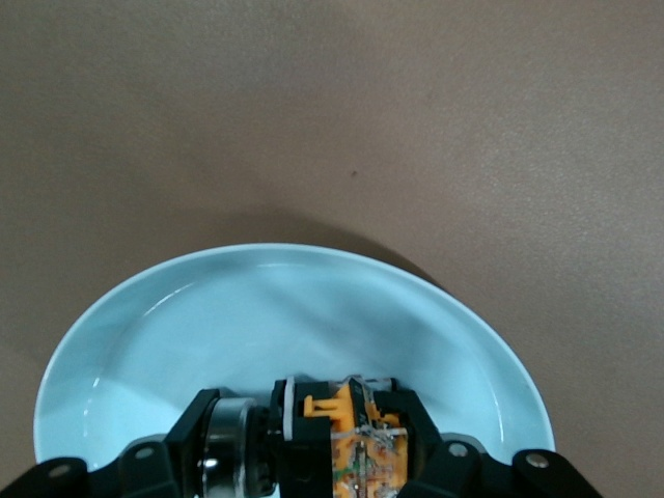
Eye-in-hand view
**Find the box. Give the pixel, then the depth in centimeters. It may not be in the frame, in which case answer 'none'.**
none

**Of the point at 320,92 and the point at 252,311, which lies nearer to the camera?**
The point at 320,92

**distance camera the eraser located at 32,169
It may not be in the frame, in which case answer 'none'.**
none

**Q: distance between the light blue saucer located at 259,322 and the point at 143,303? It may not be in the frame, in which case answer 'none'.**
4.0 centimetres

